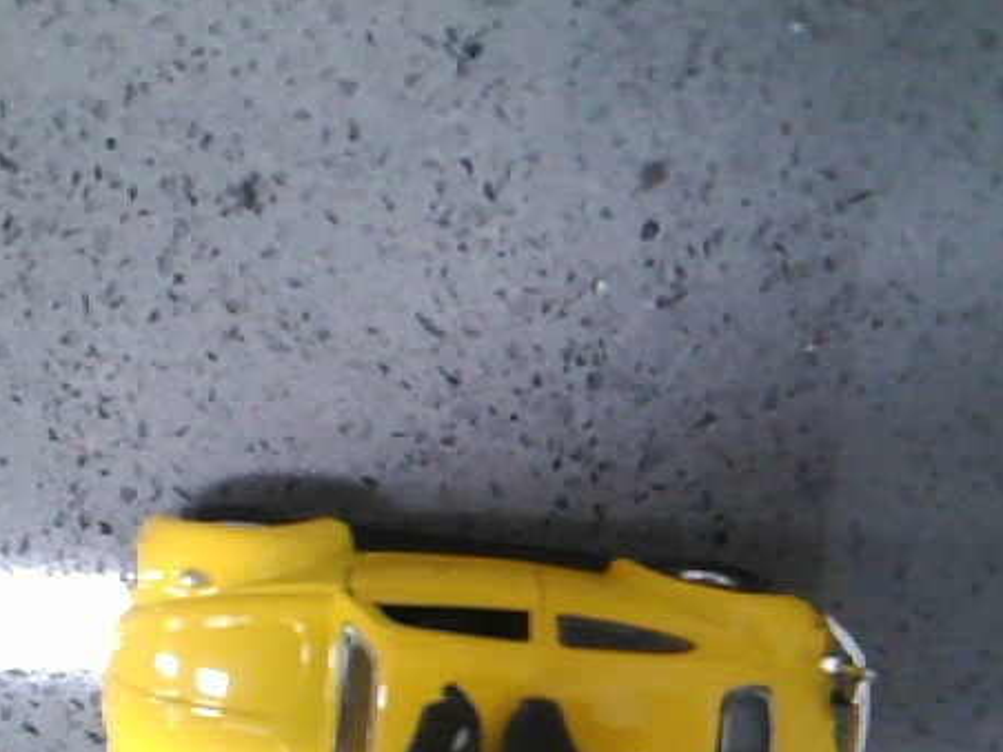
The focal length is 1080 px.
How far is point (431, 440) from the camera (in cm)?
16.6
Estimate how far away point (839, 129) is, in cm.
16.3
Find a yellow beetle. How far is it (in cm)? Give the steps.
Location: (285, 653)
Endpoints: (108, 672), (861, 746)
Size in pixels = sqrt((861 - 108)^2 + (746 - 672)^2) = 757 px
Real size ≈ 10.7 cm
Distance = focal length * real size / size in pixels = 1080 * 10.7 / 757 = 15.3 cm
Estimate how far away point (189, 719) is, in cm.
14.4
